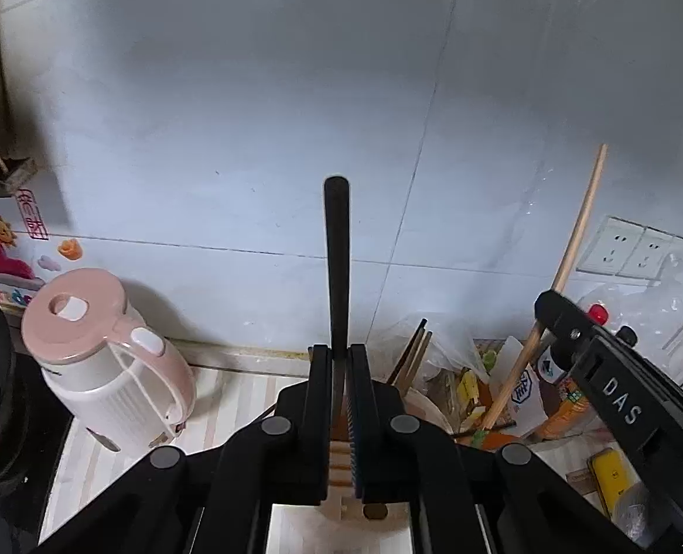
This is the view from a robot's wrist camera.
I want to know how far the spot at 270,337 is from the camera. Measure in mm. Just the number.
458
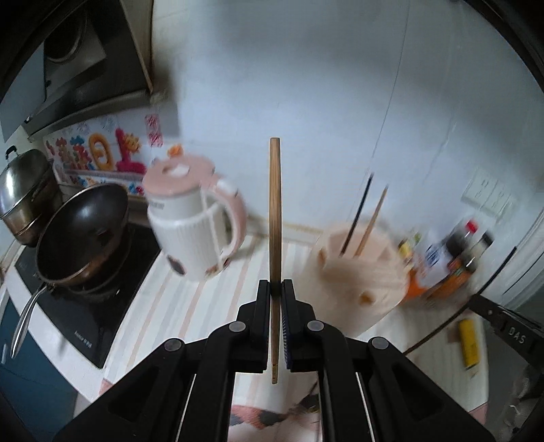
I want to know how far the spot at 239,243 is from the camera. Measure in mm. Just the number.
349
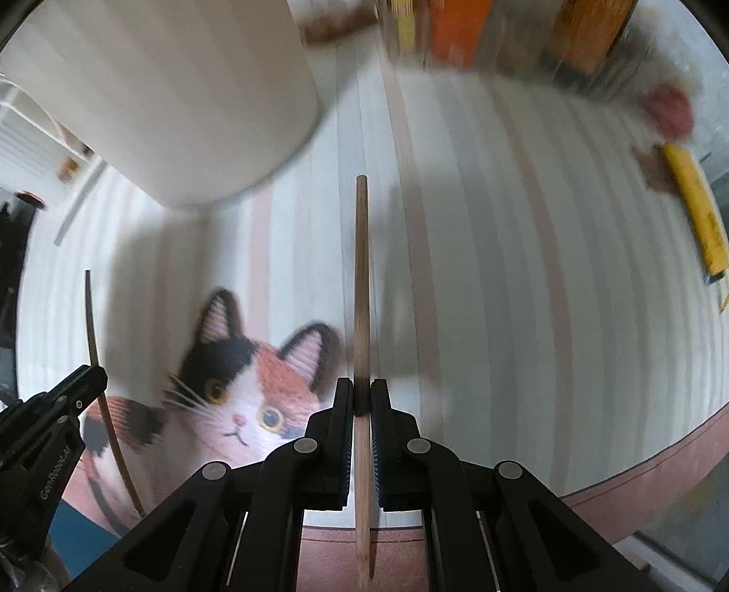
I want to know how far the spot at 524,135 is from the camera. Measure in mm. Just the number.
174
